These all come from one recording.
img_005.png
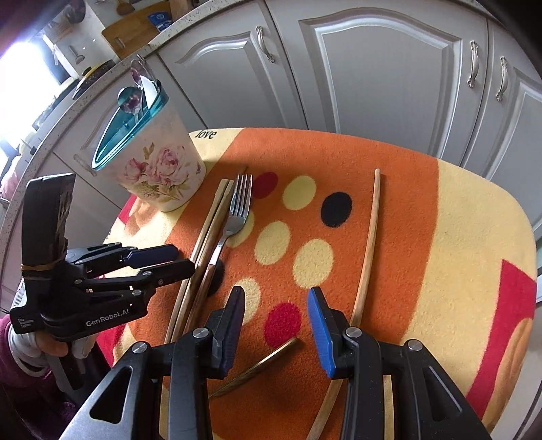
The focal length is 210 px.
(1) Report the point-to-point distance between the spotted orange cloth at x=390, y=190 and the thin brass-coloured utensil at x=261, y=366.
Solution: It comes to 183mm.
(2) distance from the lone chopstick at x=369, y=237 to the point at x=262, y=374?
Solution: Around 134mm.
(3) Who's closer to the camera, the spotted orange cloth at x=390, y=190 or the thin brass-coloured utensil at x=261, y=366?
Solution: The thin brass-coloured utensil, by the look of it.
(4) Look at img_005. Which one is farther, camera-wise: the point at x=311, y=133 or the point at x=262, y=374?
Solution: The point at x=311, y=133 sits farther back.
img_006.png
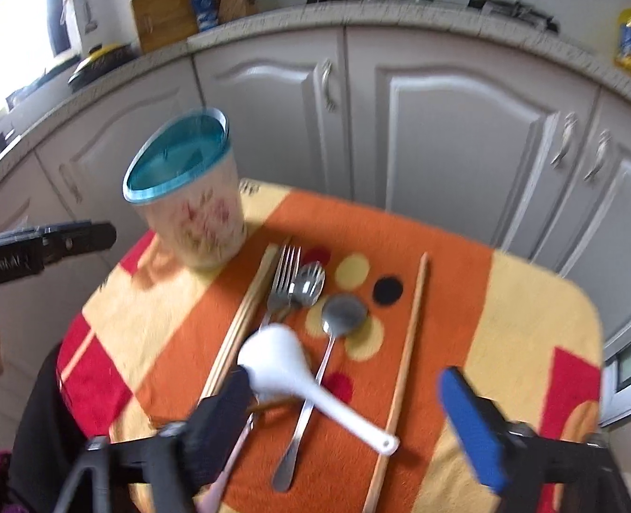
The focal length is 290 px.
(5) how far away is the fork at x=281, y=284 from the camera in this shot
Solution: Its depth is about 277mm.
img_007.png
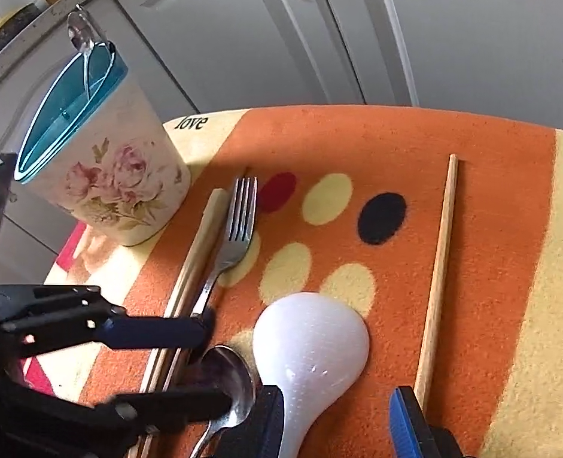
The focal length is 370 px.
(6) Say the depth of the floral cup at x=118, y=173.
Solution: The depth is 244mm.
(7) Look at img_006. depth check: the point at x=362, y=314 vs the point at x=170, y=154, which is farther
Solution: The point at x=170, y=154 is deeper.
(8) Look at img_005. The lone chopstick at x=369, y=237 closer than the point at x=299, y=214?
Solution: Yep.
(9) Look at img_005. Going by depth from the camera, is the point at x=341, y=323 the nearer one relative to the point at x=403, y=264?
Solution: Yep.
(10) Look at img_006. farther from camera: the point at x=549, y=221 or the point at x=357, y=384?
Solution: The point at x=549, y=221 lies farther out.
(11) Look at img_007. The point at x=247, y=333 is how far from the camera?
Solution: 196mm from the camera.
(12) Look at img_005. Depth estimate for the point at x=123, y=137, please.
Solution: I'd estimate 203mm.
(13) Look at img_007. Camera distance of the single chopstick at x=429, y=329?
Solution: Around 147mm.
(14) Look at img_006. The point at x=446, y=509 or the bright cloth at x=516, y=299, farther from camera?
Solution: The bright cloth at x=516, y=299 is further.
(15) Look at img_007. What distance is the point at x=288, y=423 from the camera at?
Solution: I'd say 145mm.
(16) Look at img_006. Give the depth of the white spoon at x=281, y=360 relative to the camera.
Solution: About 204mm from the camera.
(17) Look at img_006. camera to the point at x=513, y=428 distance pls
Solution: Looks like 57mm.
